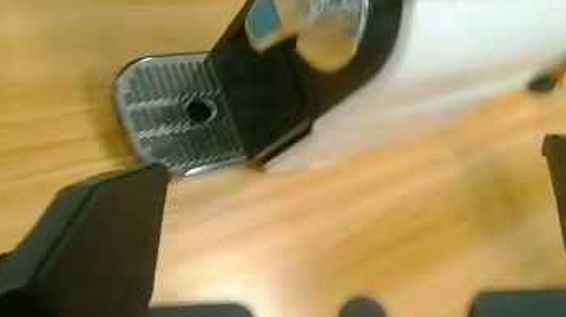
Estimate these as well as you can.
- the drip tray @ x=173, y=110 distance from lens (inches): 13.0
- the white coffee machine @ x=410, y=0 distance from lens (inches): 8.2
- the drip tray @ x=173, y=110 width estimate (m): 0.073
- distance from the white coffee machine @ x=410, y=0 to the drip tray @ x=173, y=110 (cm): 19.1
